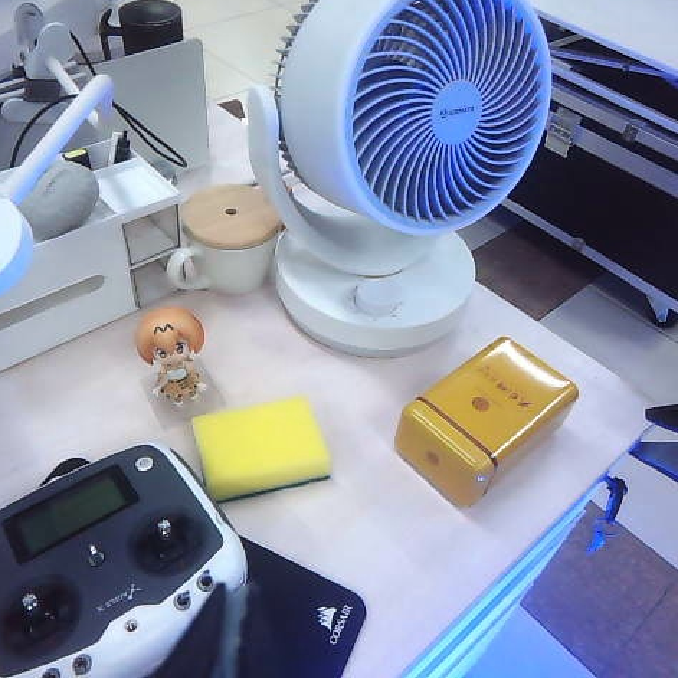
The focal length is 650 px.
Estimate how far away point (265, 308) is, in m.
0.687
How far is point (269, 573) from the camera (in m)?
0.485
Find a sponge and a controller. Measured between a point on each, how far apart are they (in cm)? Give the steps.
Sponge: pixel (259, 448), depth ≈ 52.8 cm
Controller: pixel (87, 577), depth ≈ 42.1 cm
Offset across the image ≈ 12.2 cm
Depth offset = 52.8 - 42.1 = 10.7 cm
Total distance = √(offset across the image² + depth offset²) = √(12.2² + 10.7²) = 16.2 cm
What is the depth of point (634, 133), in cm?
162.3
